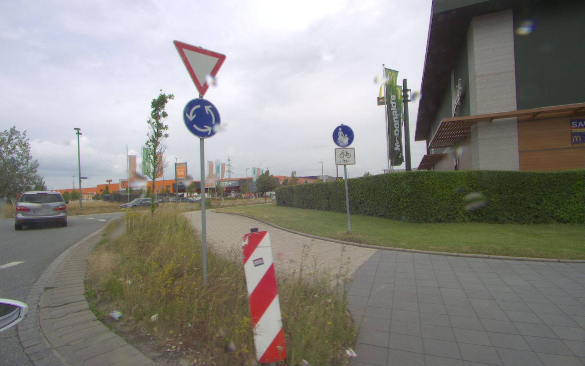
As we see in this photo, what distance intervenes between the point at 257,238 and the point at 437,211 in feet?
19.4

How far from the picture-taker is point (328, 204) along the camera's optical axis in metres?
16.4

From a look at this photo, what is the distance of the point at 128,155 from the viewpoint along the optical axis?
4711 cm

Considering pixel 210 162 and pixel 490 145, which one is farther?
pixel 210 162

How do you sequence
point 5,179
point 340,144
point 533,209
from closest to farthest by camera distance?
1. point 340,144
2. point 533,209
3. point 5,179

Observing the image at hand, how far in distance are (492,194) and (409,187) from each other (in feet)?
7.81

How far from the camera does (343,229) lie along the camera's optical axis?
355 inches

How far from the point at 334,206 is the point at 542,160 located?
943 cm

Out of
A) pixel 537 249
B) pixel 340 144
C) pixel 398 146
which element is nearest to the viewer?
pixel 537 249

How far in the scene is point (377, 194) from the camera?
11898mm

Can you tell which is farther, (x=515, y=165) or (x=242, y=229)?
(x=515, y=165)

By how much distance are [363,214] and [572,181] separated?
6.69m

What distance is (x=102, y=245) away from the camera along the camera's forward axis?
8.09 m

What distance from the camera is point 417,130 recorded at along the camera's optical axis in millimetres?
41321

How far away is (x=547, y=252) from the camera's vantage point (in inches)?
218

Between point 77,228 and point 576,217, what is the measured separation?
17.2 metres

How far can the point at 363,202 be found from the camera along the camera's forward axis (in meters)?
13.0

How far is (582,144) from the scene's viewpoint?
1271 cm

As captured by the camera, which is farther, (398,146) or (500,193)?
(398,146)

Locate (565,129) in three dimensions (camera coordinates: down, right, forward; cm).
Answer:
(-245, 1177, 1294)

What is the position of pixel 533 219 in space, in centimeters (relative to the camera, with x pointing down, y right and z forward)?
(86, 692, 862)

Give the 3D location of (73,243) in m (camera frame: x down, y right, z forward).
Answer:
(1.48, -6.12, 8.36)

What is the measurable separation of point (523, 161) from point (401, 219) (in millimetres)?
7416
